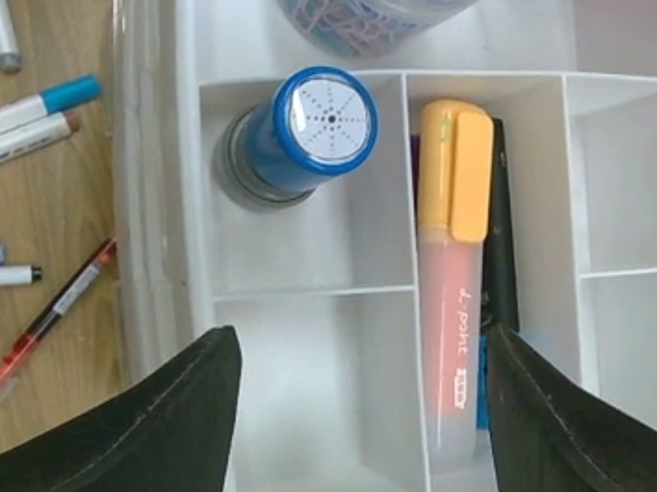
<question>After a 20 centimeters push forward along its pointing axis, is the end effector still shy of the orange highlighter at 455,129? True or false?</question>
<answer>False</answer>
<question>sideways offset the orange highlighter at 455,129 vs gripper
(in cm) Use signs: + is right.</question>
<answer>+2.7</answer>
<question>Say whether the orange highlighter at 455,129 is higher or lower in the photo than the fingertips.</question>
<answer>Higher</answer>
